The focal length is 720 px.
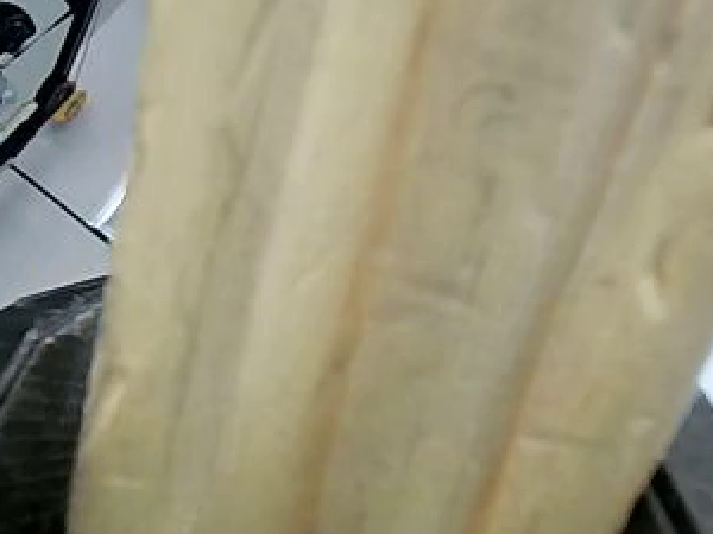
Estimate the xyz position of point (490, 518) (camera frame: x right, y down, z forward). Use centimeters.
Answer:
(1.1, 2.0, 5.9)

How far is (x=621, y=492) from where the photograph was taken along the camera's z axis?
5.8 cm

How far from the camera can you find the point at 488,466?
0.057 meters

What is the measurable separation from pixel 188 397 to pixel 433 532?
0.022 metres

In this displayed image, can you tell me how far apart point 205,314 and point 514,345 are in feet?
0.075

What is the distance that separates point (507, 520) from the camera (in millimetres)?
59

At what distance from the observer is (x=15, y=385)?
60mm

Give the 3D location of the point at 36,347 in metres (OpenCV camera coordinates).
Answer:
(-0.028, 0.007, 0.063)

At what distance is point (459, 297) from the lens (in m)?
0.053

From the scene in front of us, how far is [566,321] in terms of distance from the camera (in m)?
0.054

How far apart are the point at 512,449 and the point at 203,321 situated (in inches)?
1.02

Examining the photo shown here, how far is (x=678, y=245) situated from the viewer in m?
0.052

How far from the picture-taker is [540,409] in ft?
0.184

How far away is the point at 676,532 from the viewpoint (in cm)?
5.6

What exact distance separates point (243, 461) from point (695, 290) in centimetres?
3.6

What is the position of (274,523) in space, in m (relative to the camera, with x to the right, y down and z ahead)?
(-0.007, 0.020, 0.058)

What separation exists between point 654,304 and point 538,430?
13 mm
